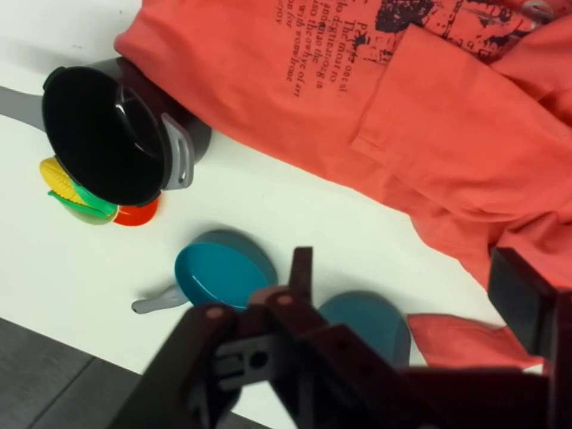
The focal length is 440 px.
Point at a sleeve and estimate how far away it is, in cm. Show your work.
Pixel: (459, 133)
Opposite edges: (380, 81), (563, 201)
Apparent span = √((563 − 380)² + (201 − 81)²) = 219 px
Physical span ≈ 16.8 cm
Distance = focal length × physical span ÷ apparent span = 440 × 16.8 ÷ 219 = 33.8 cm
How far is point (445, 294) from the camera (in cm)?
43.2
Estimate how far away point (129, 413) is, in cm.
8.3
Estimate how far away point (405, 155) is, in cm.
36.1
